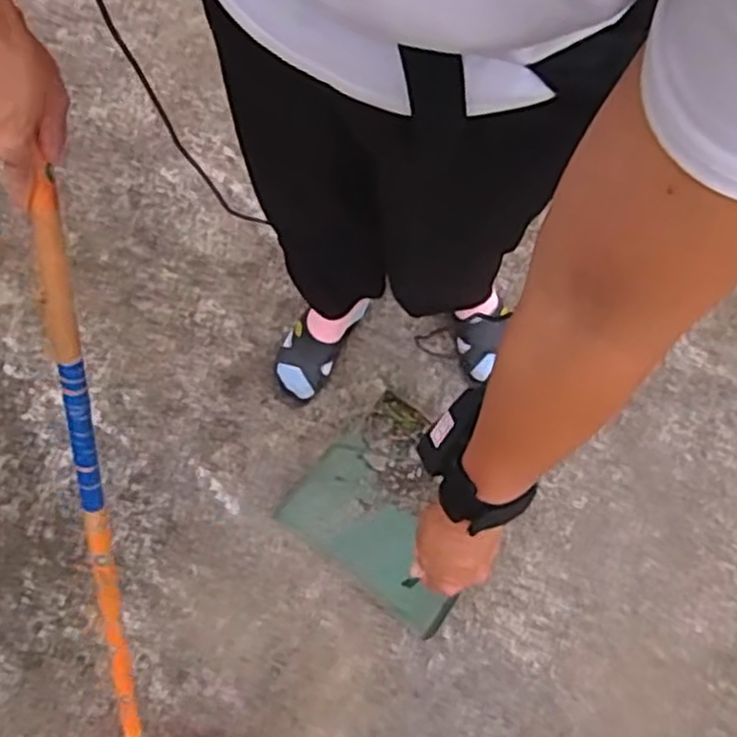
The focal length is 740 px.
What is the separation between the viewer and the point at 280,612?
1.109 m

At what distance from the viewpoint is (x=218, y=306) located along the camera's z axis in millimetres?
1183

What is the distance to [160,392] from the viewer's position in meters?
1.155

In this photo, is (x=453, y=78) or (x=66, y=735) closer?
(x=453, y=78)

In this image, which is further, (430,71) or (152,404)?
(152,404)

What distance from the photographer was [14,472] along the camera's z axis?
3.661ft

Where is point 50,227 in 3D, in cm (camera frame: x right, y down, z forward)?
(-22.7, -10.1, 53.3)

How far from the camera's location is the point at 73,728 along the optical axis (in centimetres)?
106.2

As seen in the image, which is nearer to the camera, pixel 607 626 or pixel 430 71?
pixel 430 71

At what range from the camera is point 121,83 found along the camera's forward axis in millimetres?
1249

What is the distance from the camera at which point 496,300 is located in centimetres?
116.5

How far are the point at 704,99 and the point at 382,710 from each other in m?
1.042

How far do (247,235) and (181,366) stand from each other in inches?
9.24

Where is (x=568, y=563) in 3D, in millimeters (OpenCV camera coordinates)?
(306, 297, 1135)

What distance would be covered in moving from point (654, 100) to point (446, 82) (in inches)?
7.38

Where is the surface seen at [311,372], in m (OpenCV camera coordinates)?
(-0.086, 0.007, 1.135)

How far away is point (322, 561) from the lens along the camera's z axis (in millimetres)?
1119

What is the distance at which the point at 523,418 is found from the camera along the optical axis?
0.394m

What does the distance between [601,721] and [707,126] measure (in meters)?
1.062

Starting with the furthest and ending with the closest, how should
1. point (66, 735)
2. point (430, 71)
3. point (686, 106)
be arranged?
point (66, 735) > point (430, 71) > point (686, 106)

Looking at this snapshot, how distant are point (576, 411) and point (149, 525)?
35.41 inches

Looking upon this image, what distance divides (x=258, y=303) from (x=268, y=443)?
22.3 cm

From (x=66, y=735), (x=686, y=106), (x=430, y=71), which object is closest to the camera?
(x=686, y=106)
